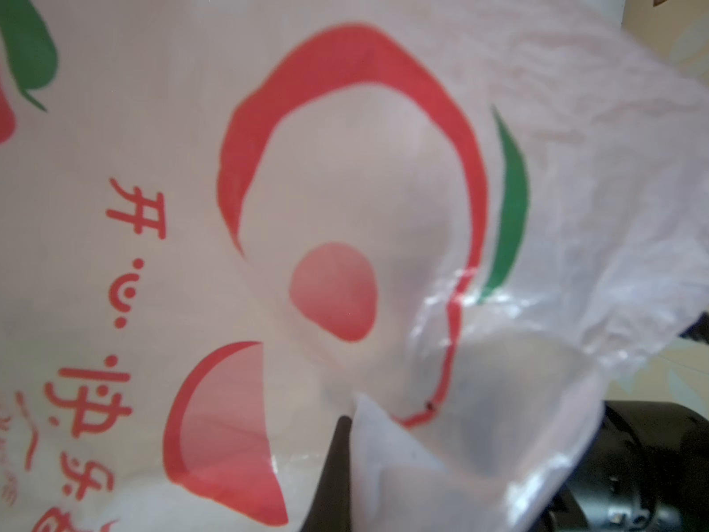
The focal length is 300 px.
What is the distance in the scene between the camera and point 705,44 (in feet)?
1.651

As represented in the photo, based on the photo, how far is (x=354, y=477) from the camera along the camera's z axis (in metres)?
0.070

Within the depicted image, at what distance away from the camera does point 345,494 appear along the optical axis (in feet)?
0.212

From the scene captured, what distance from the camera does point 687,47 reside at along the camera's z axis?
0.520 m
